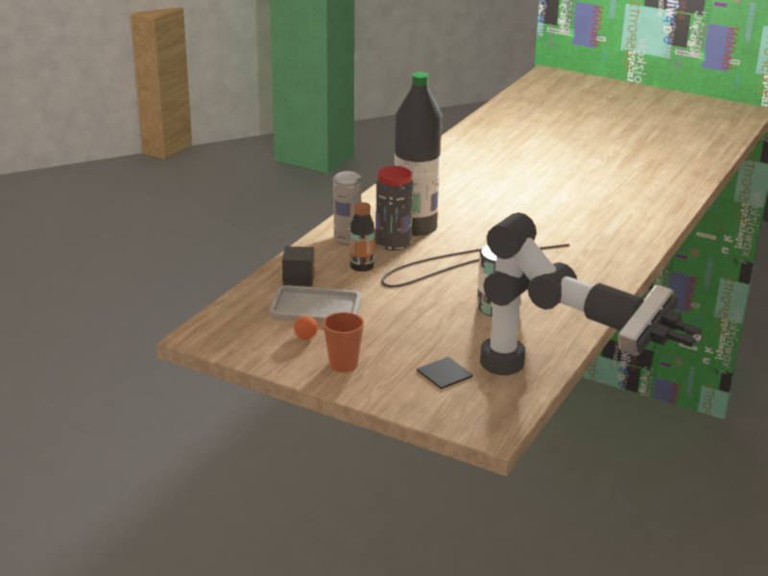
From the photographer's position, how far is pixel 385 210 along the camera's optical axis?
7.496ft

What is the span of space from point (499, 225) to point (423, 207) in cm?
52.6

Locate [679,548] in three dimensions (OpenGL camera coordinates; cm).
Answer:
(71.8, -63.4, -298.5)

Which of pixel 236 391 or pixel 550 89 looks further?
pixel 236 391

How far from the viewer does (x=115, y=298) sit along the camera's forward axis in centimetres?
400.4

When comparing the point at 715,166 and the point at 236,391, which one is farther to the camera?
the point at 236,391

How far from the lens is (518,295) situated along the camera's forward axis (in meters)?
1.90

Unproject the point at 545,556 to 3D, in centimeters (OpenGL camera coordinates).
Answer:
(38.9, -64.5, -295.3)

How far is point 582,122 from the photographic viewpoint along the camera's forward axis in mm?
2919

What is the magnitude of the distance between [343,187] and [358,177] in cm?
3.8

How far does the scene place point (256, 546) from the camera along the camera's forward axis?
2966mm

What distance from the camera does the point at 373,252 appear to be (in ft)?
7.39

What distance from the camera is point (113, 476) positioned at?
3193 millimetres

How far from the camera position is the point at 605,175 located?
265.1 centimetres

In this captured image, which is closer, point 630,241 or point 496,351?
point 496,351

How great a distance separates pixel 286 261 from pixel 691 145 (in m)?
1.11

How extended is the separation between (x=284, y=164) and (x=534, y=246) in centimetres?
320.3
